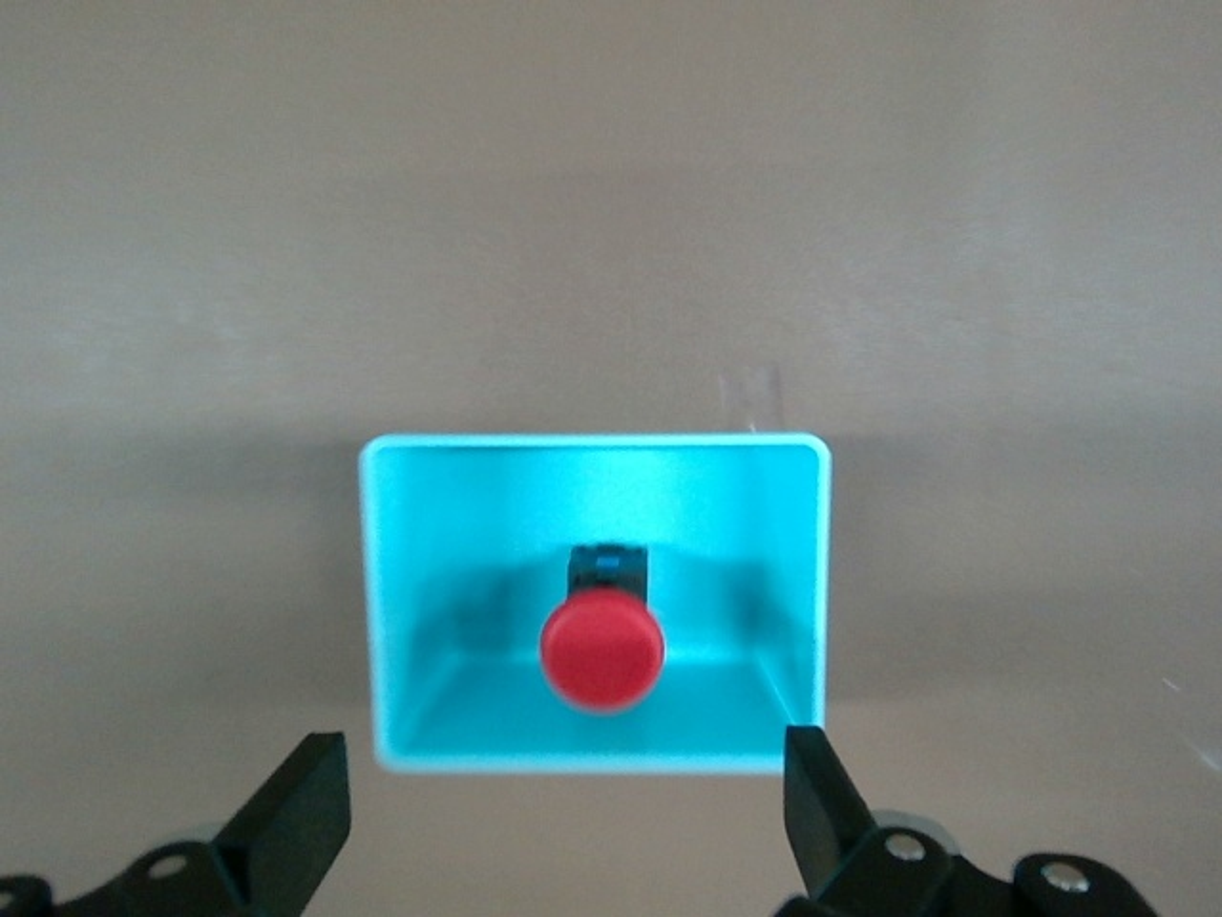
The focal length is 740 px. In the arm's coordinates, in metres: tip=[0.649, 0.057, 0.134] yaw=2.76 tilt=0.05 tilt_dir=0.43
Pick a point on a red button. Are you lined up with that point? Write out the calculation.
Red button: at (600, 644)
Going straight down, the gripper lands at: (587, 656)
Offset right in the image ≈ 0.004 m
Offset up in the image ≈ 0.004 m
Image right, in the arm's axes = (cos(yaw), sin(yaw)) = (cos(2.76), sin(2.76)) = (-0.928, 0.372)
Image up, in the arm's axes = (-sin(yaw), cos(yaw)) = (-0.372, -0.928)
Move = offset right · image right + offset up · image up = 0.004 · (-0.928, 0.372) + 0.004 · (-0.372, -0.928) = (-0.005, -0.002) m
New position = tip + move = (0.649, 0.057) + (-0.005, -0.002) = (0.644, 0.055) m
Distance to move = √((-0.005)² + (-0.002)²) = 0.005 m
Lined up (within 0.02 m)? 0.005 < 0.02, so yes
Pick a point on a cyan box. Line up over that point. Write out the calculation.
Cyan box: at (478, 520)
Going straight down, the gripper lands at: (587, 656)
Offset right in the image ≈ -0.049 m
Offset up in the image ≈ 0.026 m
Image right, in the arm's axes = (cos(yaw), sin(yaw)) = (cos(2.76), sin(2.76)) = (-0.928, 0.372)
Image up, in the arm's axes = (-sin(yaw), cos(yaw)) = (-0.372, -0.928)
Move = offset right · image right + offset up · image up = -0.049 · (-0.928, 0.372) + 0.026 · (-0.372, -0.928) = (0.036, -0.042) m
New position = tip + move = (0.649, 0.057) + (0.036, -0.042) = (0.685, 0.015) m
Distance to move = √(0.036² + (-0.042)²) = 0.055 m
Already lined up (within 0.02 m)? 0.055 ≥ 0.02, so no
